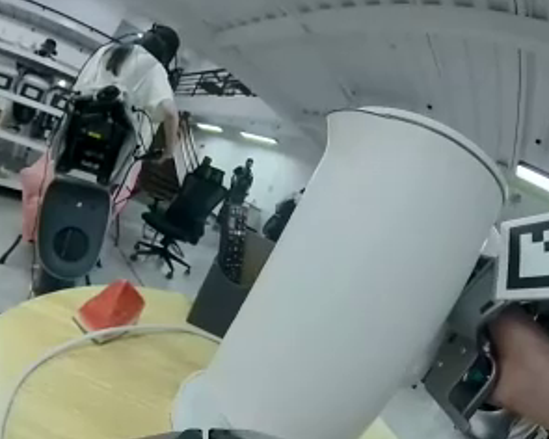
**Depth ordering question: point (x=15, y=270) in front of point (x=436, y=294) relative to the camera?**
No.

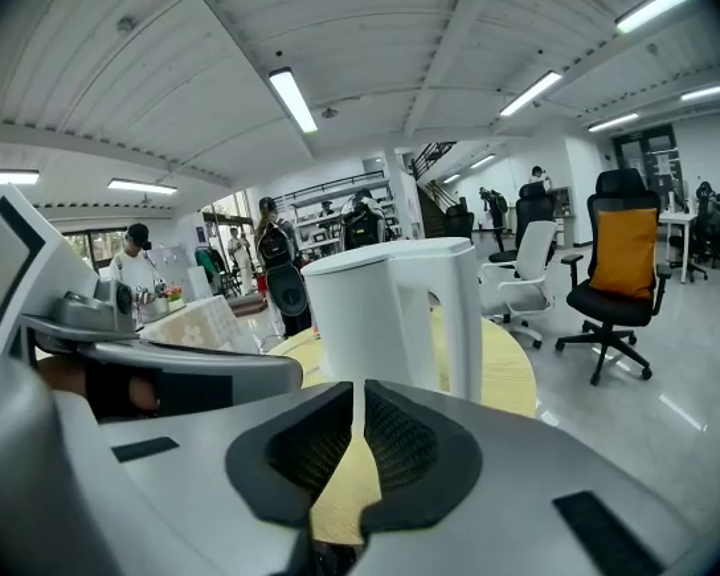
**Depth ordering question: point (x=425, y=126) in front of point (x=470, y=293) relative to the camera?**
No.

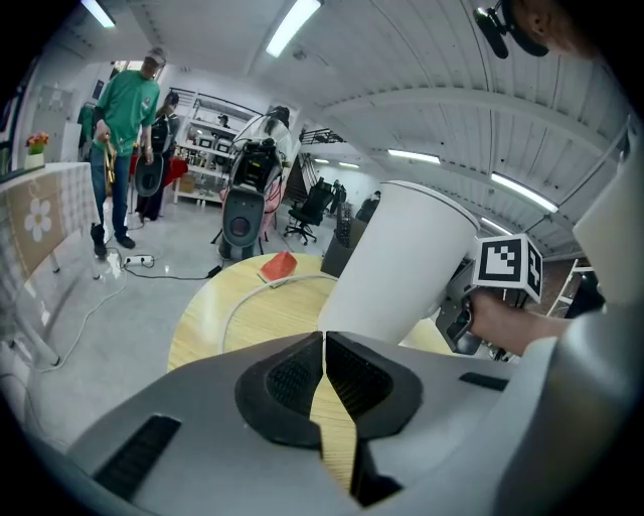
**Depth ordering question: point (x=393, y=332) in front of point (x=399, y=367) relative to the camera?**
No.

